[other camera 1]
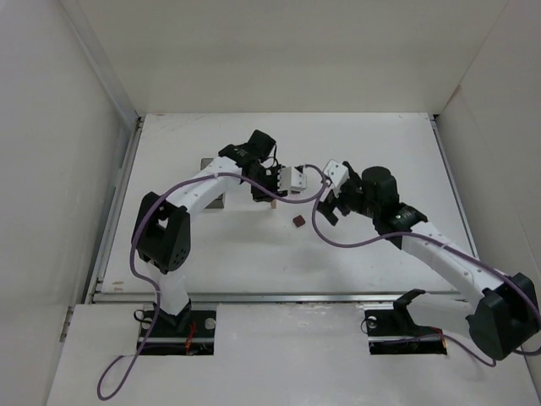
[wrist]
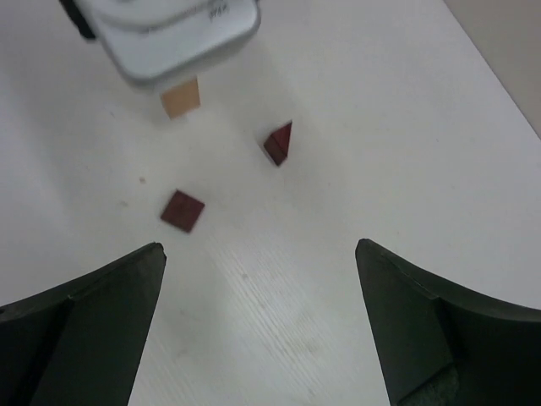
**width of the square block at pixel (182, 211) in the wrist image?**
~0.03 m.

